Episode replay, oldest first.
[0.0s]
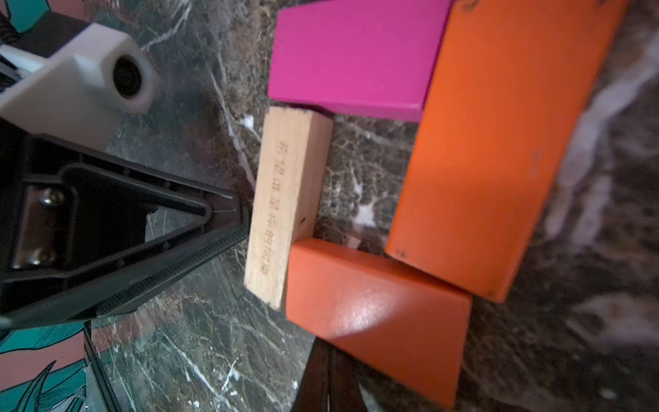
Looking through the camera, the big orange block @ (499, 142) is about five centimetres away.
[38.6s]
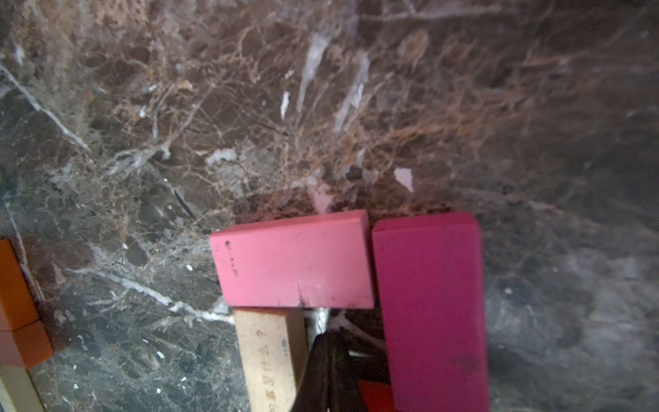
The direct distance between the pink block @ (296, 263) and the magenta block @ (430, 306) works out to four centimetres.
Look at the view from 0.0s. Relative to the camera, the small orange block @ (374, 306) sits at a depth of seven centimetres.
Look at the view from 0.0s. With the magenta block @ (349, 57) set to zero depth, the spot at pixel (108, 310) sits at four centimetres.
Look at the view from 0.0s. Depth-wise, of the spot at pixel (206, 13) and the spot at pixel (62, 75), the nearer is the spot at pixel (62, 75).
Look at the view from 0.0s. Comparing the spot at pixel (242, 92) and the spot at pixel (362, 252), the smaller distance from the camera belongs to the spot at pixel (362, 252).
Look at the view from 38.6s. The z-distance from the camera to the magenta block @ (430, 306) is seven centimetres.
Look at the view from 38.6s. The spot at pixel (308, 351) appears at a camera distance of ten centimetres.
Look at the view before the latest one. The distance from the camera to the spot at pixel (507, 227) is five centimetres.
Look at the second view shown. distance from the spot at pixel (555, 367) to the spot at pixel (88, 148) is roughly twenty-two centimetres
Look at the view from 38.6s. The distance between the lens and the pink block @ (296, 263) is eight centimetres.
